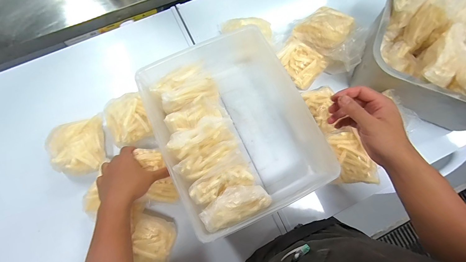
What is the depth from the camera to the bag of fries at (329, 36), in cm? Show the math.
Edge pixels: (310, 14), (357, 63)
Physical size across the view ≈ 16.3 cm
Apparent size = √((357 - 310)² + (63 - 14)²) = 68 px
Focal length ≈ 210 px
Depth = focal length · physical size / apparent size = 210 · 16.3 / 68 = 50.3 cm
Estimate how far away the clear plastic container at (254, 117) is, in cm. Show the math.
Edge pixels: (199, 43), (272, 213)
Physical size across the view ≈ 40.8 cm
Apparent size = √((272 - 199)² + (213 - 43)²) = 185 px
Depth = focal length · physical size / apparent size = 210 · 40.8 / 185 = 46.3 cm
